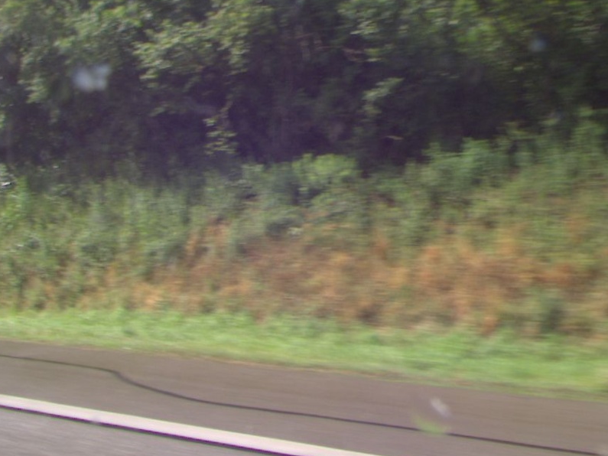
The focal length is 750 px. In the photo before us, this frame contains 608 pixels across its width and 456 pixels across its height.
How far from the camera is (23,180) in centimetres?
2228

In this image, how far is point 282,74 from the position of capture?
18.2 m

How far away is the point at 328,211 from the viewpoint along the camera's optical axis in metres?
14.4

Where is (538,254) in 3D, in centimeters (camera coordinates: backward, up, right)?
(-1157, -38, 355)

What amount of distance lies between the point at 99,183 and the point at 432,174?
9.75 metres

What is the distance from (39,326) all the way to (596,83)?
11.4 m

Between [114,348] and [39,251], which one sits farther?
[39,251]

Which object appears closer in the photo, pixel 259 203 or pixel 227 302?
pixel 227 302

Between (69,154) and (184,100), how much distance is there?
563cm

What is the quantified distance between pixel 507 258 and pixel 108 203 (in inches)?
386

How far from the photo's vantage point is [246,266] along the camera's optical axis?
45.6 ft

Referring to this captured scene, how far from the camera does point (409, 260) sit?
41.0 ft

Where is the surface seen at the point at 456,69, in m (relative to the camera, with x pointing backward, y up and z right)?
(-16.33, 3.29, 3.28)

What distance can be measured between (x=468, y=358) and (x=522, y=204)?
13.1ft

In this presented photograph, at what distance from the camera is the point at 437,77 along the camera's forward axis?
1604 centimetres

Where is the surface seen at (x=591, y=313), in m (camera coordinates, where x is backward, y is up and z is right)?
(-10.43, -1.12, 3.92)

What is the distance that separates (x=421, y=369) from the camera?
353 inches

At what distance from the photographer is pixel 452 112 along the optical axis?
16.9 m

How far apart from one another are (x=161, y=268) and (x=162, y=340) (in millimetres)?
4199

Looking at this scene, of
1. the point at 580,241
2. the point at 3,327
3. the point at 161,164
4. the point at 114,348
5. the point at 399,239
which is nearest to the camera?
the point at 114,348

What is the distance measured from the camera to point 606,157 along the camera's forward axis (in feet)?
47.0

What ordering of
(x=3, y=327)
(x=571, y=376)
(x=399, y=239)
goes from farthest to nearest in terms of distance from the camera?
(x=399, y=239) > (x=3, y=327) > (x=571, y=376)

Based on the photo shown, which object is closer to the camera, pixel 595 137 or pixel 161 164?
pixel 595 137
